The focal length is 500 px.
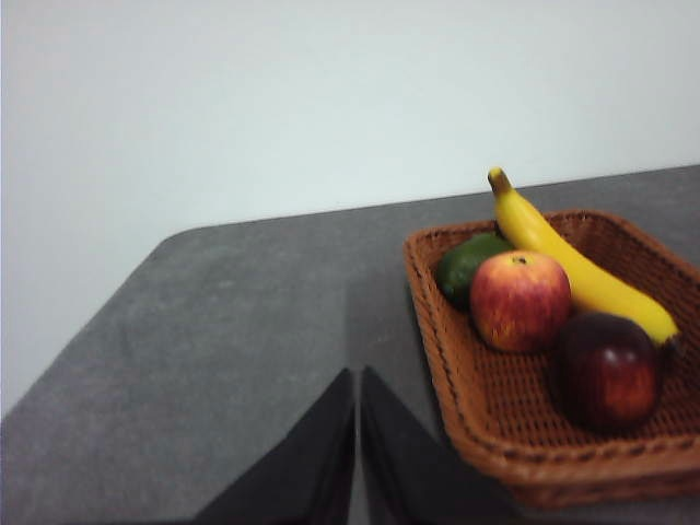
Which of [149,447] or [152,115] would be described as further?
[152,115]

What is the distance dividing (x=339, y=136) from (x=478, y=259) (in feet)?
1.215

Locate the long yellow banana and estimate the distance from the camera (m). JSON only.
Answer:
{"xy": [576, 270], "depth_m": 0.378}

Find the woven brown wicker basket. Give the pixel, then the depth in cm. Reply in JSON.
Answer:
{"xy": [481, 432], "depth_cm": 23.3}

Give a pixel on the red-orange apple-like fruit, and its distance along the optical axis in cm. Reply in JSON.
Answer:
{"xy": [520, 299], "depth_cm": 33.3}

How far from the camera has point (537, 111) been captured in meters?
0.703

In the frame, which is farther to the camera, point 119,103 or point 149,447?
point 119,103

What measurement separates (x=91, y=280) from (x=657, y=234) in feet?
2.537

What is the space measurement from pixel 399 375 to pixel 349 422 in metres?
0.282

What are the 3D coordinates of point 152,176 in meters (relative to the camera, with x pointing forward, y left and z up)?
(0.711, 0.293, 0.124)

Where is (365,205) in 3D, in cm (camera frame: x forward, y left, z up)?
(74.8, -1.1, 8.8)

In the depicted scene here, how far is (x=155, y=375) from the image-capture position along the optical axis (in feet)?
1.361

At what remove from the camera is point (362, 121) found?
0.695 metres

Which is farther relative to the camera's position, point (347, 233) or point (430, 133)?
point (430, 133)

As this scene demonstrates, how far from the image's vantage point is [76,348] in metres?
0.471

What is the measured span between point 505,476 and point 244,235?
1.817 ft

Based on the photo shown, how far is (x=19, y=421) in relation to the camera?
0.381 m

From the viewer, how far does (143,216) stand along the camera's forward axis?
2.407 ft

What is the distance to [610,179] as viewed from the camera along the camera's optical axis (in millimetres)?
733

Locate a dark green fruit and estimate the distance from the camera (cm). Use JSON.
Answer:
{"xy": [465, 266], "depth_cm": 40.1}

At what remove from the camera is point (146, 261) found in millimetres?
666
